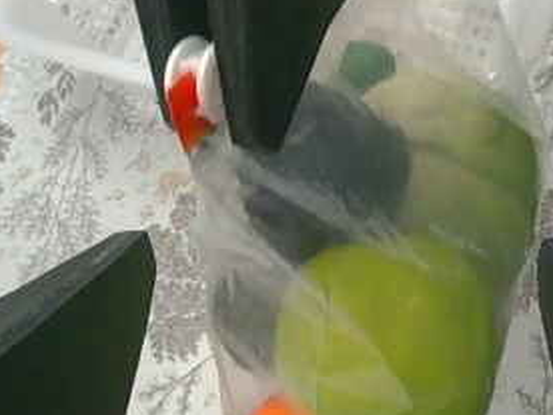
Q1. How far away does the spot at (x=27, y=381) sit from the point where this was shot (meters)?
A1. 0.099

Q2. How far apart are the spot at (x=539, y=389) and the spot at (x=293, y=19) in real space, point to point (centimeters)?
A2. 34.2

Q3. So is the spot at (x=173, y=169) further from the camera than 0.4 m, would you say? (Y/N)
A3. Y

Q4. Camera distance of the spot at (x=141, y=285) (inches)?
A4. 6.0

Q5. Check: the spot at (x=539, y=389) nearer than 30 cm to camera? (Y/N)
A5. N

